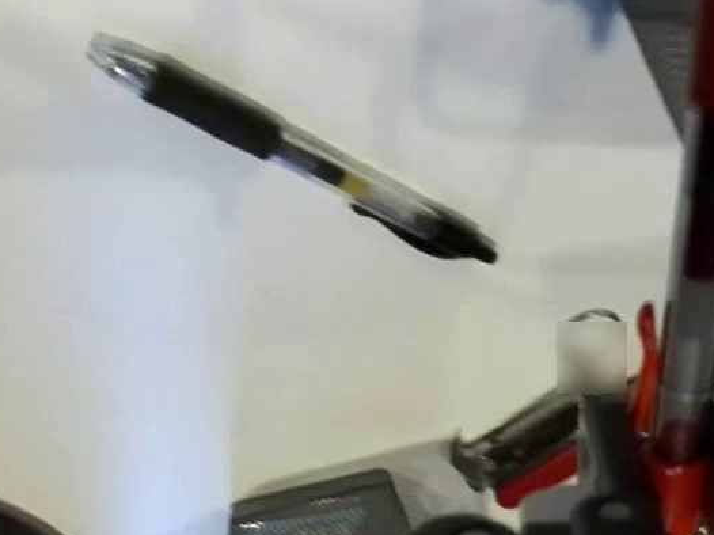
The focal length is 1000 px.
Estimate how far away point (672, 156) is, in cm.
33.9
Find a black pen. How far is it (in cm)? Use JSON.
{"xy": [159, 79], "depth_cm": 26.9}
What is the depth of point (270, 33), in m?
0.28
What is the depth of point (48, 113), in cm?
27.6
